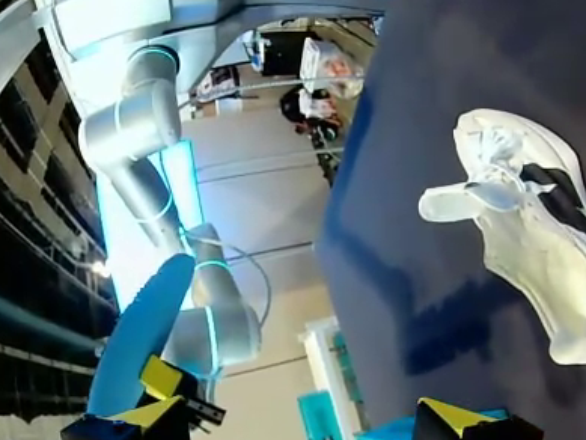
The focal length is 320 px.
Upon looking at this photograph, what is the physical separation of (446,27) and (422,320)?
1.642 ft

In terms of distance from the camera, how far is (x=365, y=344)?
2.711 feet

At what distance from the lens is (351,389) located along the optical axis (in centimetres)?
174.7

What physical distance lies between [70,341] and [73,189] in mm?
2948

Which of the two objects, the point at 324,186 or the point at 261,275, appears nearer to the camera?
the point at 261,275

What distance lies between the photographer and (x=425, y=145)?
0.470 meters

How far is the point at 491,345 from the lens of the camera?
0.360m

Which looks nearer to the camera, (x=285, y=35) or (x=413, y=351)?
(x=413, y=351)

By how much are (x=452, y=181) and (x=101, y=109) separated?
58.5 centimetres

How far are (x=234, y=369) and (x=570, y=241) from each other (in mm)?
2221

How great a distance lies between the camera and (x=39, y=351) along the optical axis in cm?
348.6

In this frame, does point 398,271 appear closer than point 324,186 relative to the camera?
Yes

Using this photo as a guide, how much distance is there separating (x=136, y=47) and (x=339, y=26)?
2.082 metres

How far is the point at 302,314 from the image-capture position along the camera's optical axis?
2.249m

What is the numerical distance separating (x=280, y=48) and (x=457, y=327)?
2627 millimetres

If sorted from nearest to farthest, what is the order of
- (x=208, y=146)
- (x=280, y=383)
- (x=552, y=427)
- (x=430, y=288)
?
(x=552, y=427) → (x=430, y=288) → (x=280, y=383) → (x=208, y=146)

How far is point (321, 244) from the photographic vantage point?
1.096m

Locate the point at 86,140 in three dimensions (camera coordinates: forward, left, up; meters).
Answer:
(0.451, 0.346, 0.152)

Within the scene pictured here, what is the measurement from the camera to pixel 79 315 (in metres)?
4.726

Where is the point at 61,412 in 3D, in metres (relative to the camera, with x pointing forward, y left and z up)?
(3.481, 3.923, -2.879)

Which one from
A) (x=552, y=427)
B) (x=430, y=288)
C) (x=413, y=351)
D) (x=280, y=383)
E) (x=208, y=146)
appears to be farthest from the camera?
(x=208, y=146)

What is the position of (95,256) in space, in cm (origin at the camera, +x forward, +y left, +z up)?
(545.2, 392.6, -55.0)

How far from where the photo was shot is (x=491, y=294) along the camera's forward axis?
0.361 meters
